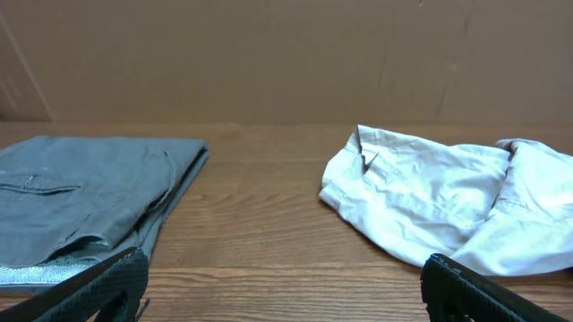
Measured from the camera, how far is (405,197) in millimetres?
375

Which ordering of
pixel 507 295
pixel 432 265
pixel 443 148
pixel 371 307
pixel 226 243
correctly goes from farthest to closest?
pixel 443 148 → pixel 226 243 → pixel 371 307 → pixel 432 265 → pixel 507 295

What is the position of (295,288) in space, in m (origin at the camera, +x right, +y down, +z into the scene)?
(0.007, 0.120, 0.275)

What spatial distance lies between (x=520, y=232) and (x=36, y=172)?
562 millimetres

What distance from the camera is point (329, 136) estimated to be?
568mm

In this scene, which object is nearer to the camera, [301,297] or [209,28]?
[301,297]

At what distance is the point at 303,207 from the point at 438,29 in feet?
1.402

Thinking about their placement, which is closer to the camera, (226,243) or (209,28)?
(226,243)

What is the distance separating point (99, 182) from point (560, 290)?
1.670 feet

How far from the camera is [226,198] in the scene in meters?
0.393

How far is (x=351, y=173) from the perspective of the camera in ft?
1.409

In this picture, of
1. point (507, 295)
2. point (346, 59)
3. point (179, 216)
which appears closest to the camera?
point (507, 295)

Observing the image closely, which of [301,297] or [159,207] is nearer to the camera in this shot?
[301,297]

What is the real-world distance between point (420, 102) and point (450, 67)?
85 mm

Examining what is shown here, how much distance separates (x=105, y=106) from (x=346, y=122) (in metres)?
0.498

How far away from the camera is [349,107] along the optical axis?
2.004ft

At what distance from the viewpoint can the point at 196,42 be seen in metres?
0.524

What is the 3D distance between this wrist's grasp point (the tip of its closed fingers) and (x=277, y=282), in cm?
20.4

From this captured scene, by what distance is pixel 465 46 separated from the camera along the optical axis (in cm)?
55.4

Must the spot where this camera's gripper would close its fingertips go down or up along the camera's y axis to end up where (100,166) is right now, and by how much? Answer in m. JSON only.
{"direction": "up", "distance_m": 0.028}

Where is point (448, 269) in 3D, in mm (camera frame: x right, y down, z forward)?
(45, 30, 81)

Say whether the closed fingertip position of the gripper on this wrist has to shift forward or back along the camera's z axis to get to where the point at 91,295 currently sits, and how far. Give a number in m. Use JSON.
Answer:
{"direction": "back", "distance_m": 0.026}

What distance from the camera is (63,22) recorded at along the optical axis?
0.497 m

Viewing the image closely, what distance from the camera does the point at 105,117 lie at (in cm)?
59.7

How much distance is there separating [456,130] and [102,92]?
729 mm

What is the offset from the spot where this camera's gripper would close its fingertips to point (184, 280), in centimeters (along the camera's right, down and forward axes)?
(-9.9, 8.1, 18.4)

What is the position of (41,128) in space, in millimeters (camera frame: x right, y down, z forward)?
(-489, -67, 571)
